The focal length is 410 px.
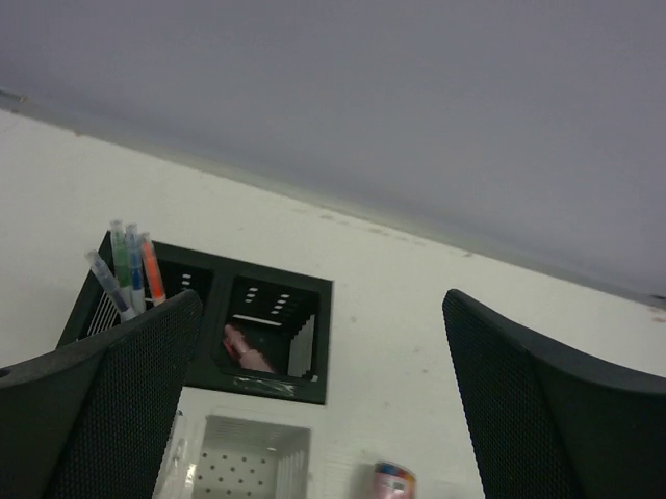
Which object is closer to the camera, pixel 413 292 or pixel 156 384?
pixel 156 384

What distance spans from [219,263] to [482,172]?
390mm

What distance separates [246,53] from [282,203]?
190mm

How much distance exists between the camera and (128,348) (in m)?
0.099

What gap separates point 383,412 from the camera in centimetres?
45.1

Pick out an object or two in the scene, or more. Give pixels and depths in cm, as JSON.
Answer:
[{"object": "black rack", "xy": [272, 336], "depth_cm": 41.3}]

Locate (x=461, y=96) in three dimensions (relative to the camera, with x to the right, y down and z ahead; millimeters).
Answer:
(140, -179, 463)

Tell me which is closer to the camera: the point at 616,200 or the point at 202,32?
the point at 202,32

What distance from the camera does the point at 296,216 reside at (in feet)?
1.807

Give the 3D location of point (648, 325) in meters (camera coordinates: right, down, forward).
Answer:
(0.539, 0.128, 0.699)

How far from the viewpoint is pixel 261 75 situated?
1.516ft

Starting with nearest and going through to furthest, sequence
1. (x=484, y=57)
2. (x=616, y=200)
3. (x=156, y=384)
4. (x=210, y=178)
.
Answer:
(x=156, y=384) → (x=484, y=57) → (x=210, y=178) → (x=616, y=200)

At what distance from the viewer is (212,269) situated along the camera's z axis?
12.75 inches

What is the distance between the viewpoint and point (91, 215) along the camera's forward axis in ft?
1.472

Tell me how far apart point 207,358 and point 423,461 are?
0.921ft

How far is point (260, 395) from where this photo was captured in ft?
0.955

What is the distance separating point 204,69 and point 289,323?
0.306 metres

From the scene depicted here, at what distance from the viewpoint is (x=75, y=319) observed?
27.1cm
